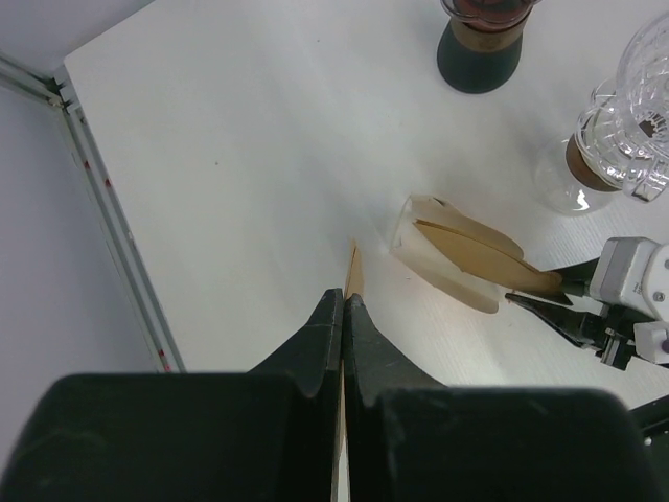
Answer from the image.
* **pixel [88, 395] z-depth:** 3.3cm
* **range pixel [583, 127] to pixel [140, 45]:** 55.2cm
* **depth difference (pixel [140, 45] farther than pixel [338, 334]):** 45.0cm
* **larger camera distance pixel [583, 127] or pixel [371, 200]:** pixel [371, 200]
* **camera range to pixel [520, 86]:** 45.5cm
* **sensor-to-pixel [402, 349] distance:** 46.1cm
